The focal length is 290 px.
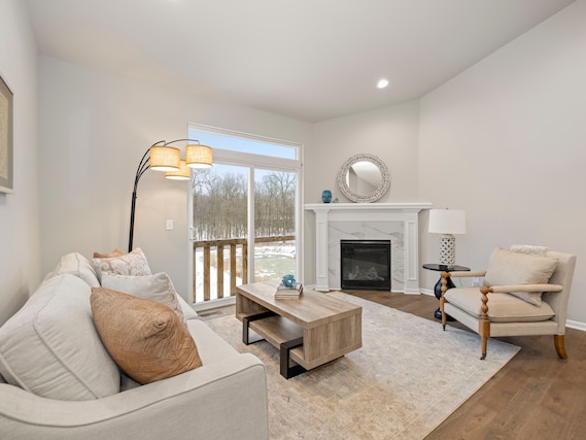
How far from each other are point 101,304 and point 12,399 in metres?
0.39

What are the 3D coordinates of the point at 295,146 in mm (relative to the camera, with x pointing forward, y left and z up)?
(4938, -40, 1227)

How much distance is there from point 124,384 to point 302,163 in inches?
164

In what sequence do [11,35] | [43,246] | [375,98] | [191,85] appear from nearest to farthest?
[11,35] → [43,246] → [191,85] → [375,98]

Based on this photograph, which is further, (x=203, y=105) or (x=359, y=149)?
(x=359, y=149)

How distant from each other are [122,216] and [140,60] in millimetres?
1641

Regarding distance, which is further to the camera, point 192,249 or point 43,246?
point 192,249

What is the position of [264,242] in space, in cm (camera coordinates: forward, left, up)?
(453, 44, -35)

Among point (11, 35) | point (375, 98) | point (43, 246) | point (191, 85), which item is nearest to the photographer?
point (11, 35)

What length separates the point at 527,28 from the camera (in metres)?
3.29

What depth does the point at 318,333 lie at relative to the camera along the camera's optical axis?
216cm

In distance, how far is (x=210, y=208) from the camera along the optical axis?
4.00 meters

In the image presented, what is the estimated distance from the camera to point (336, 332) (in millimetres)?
2257

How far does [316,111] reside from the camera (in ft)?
15.3

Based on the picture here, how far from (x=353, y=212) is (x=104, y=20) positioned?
3.77m

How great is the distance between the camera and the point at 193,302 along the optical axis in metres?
3.85

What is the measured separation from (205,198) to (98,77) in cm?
169

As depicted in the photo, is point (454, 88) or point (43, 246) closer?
point (43, 246)

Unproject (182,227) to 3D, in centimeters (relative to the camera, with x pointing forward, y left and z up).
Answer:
(371, 137, -9)

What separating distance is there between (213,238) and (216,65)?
2.11 meters

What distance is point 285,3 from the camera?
250 centimetres

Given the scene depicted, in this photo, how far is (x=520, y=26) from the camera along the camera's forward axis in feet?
10.6

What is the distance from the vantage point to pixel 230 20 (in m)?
2.62
